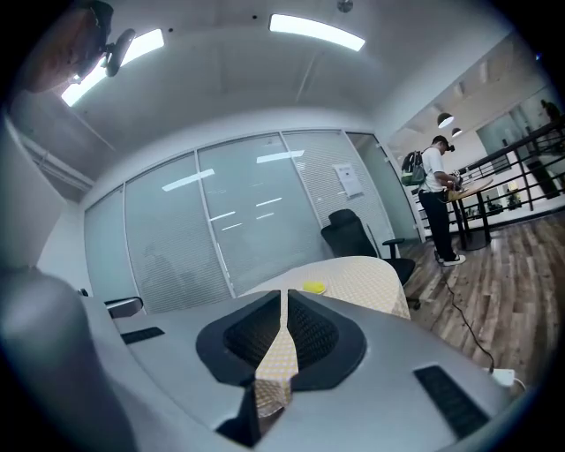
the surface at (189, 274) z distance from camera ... 109.4cm
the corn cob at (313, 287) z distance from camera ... 56.6cm
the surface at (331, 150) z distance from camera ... 168.1cm
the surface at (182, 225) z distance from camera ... 116.1cm
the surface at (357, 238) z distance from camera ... 129.7cm
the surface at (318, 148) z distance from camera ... 164.1cm
